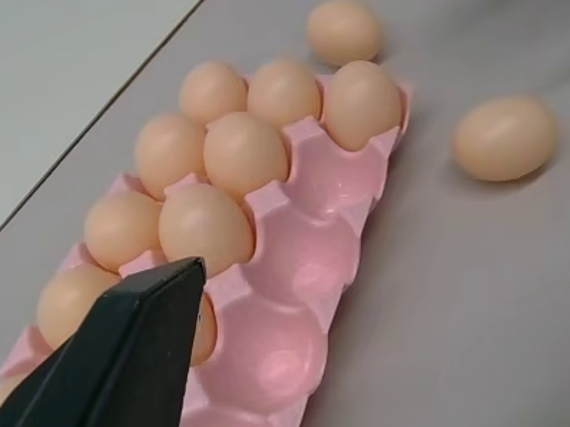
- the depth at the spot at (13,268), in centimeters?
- 31.9 centimeters.
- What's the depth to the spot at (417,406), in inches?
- 8.0 inches.
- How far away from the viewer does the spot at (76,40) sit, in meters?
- 0.459 meters.
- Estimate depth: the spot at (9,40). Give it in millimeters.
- 496 millimeters.
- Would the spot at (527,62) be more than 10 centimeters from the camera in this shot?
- Yes.
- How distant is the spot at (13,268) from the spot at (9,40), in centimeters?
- 26.0 centimeters.
